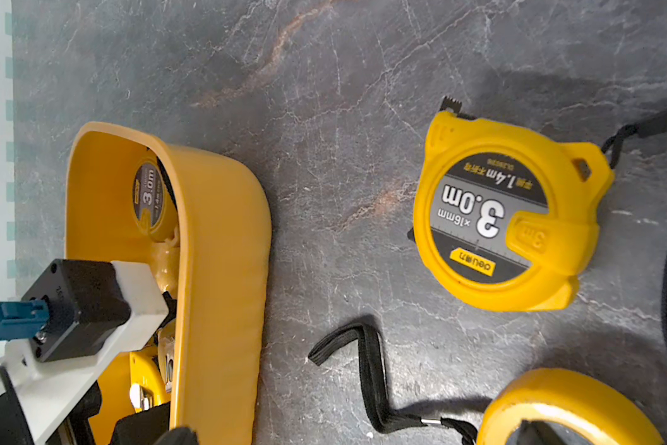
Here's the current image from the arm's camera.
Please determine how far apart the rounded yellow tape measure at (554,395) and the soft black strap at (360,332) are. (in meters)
About 0.098 meters apart.
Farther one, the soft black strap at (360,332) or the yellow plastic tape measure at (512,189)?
The soft black strap is the more distant one.
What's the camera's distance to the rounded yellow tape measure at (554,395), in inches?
Approximately 5.4 inches.
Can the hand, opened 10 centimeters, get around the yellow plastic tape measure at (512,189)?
yes
